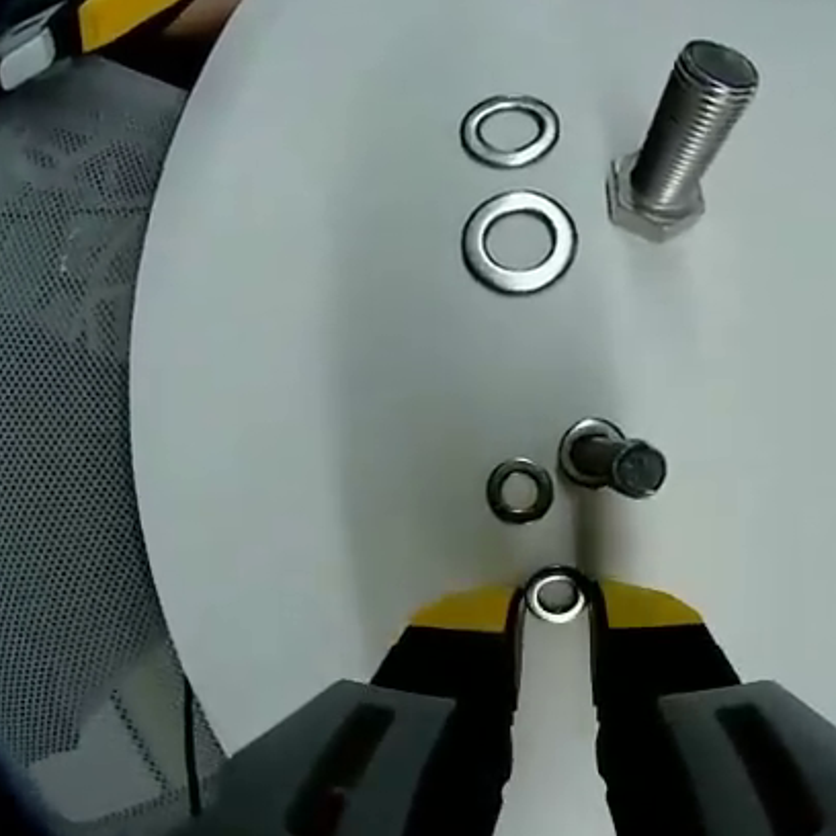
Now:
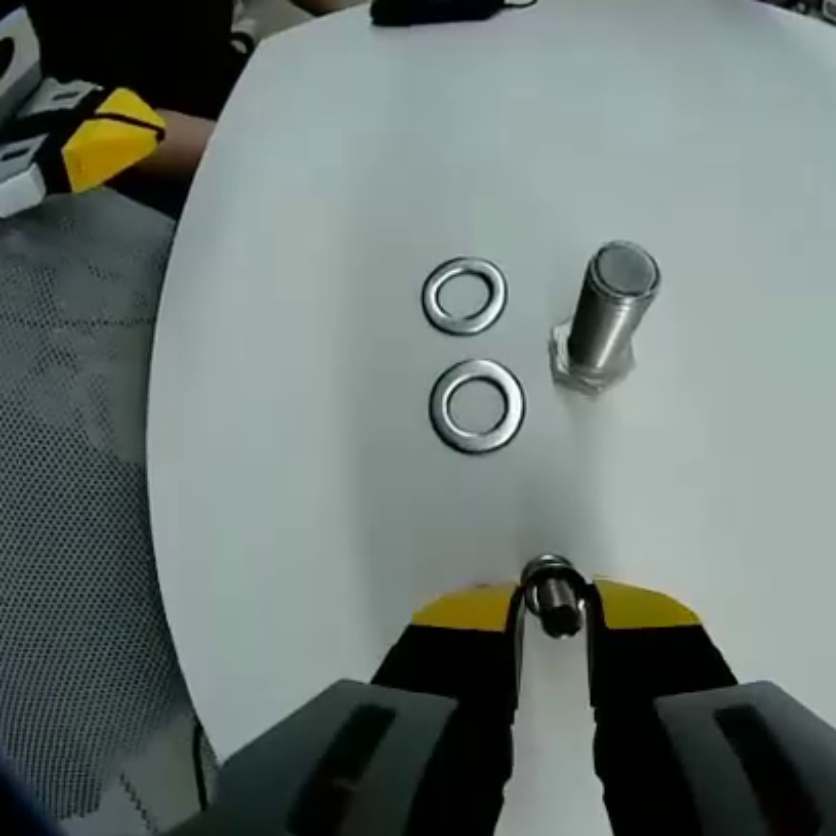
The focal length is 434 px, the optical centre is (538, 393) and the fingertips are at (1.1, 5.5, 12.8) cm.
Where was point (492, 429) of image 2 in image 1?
[536, 266]
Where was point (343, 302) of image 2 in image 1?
[370, 137]
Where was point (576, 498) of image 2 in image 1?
[626, 356]
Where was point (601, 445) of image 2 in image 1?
[659, 294]
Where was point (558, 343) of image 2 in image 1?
[619, 176]
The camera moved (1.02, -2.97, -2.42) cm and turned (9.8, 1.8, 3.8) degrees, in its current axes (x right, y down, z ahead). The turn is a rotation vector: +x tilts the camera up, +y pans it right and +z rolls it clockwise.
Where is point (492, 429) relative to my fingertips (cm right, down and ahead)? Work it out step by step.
Match in image 1: (536, 266)
Lens distortion: small
Without the rotation = (536, 266) rotated by (-9.8, -1.8, -3.8) degrees = (517, 344)
Shift in y = 344 - 429 = -85 px
Pixels from centre = 344 - 393 = -49 px
Depth = (focal length * move down - pixels from centre * move ahead) / shift = (434 * (-2.97) - (-49) * (-2.42)) / (-85) = (-1288.98 - 118.58) / (-85) = -1407.56 / (-85) = 16.6 cm
Right of the camera = (x - centre x) * depth / focal length = (492 - 538) * 16.6 / 434 = -1.8 cm
Down from the camera = (y - centre y) * depth / focal length = (429 - 393) * 16.6 / 434 = 1.4 cm
Offset = (right, down, depth) - fingertips = (-1.8, 1.4, 16.6) - (1.1, 5.5, 12.8) = (-2.9, -4.1, 3.8) cm
Between the fingers? no
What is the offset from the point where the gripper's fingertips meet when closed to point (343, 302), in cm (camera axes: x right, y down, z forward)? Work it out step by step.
Match in image 1: (370, 137)
Lens distortion: too large to triangulate
Depth ~ 17.3 cm
Right of the camera ~ -8.6 cm
Down from the camera ~ -4.0 cm
Offset = (right, down, depth) - fingertips = (-8.6, -4.0, 17.3) - (1.1, 5.5, 12.8) = (-9.7, -9.5, 4.5) cm
Between the fingers? no
